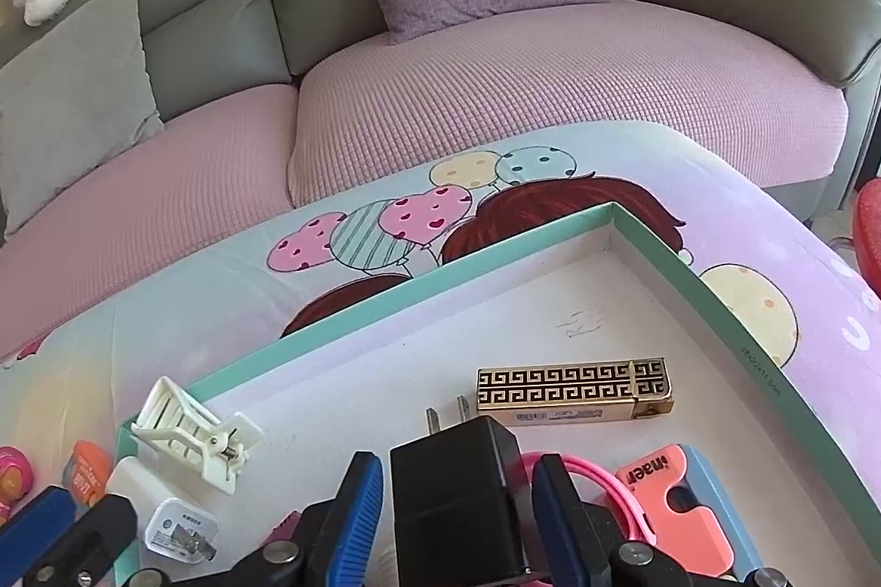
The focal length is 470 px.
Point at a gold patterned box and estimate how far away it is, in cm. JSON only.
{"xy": [572, 391], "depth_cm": 18.3}
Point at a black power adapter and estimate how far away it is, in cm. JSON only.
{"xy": [460, 512], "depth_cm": 12.4}
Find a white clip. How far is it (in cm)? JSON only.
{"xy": [194, 428], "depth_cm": 17.6}
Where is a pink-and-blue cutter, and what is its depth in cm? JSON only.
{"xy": [685, 512], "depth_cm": 13.9}
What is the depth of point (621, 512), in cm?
13.6
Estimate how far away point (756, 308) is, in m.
0.199
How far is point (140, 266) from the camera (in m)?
0.382
